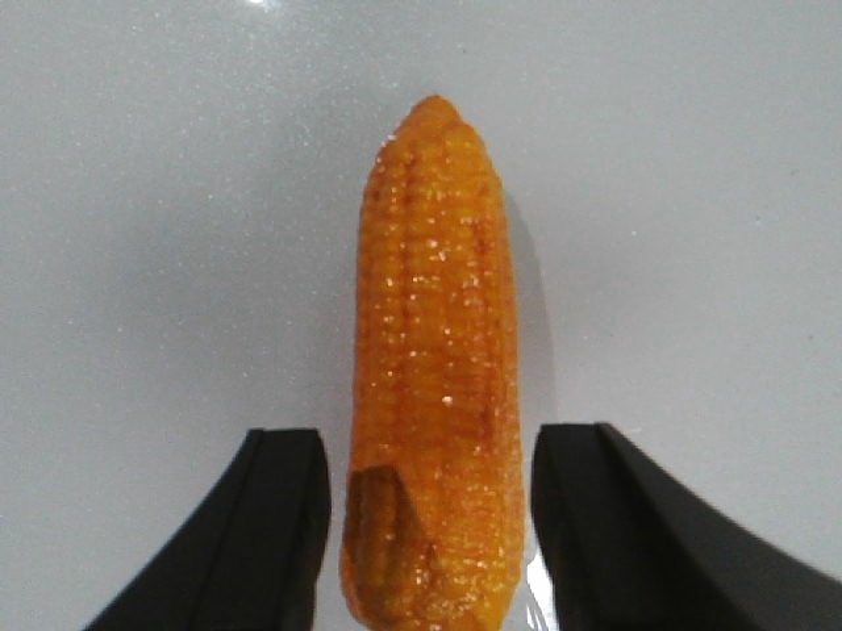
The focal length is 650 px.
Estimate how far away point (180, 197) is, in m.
0.19
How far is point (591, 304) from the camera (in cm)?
18.0
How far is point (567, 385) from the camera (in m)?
0.18
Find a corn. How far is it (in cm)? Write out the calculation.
Location: (434, 518)
Endpoints: (357, 360), (516, 369)
Apparent size = √((516 − 357)² + (369 − 360)²) = 159 px
Actual size ≈ 3.7 cm
Distance = focal length × actual size / apparent size = 650 × 3.7 / 159 = 15.1 cm
